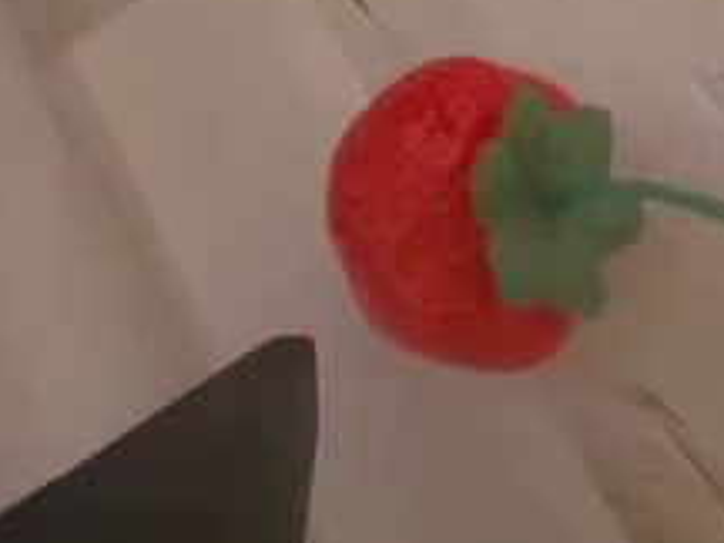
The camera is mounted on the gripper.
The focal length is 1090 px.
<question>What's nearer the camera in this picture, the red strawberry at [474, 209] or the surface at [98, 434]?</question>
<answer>the red strawberry at [474, 209]</answer>
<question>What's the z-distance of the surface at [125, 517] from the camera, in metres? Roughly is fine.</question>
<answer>0.07 m</answer>
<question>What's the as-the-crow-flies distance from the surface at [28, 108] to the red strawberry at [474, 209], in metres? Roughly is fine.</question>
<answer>0.09 m</answer>
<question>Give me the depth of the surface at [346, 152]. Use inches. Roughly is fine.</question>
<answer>5 in</answer>
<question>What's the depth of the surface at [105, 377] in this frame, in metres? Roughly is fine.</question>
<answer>0.18 m</answer>
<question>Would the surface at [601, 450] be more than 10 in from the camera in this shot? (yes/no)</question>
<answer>no</answer>
